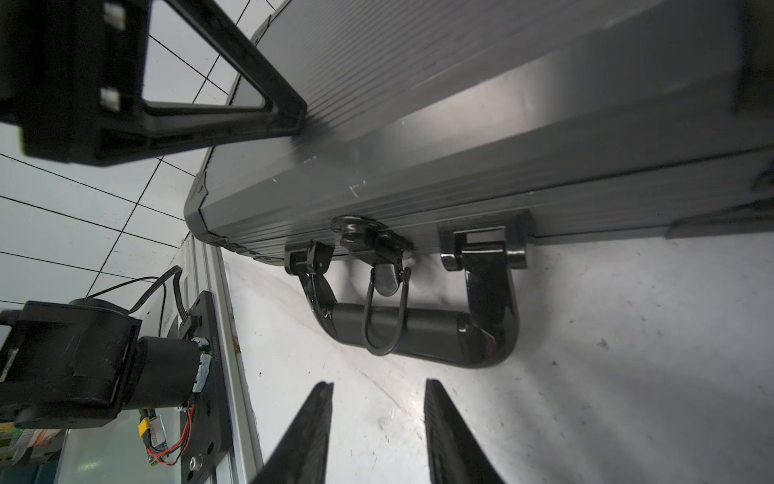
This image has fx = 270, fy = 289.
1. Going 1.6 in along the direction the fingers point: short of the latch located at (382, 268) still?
Yes
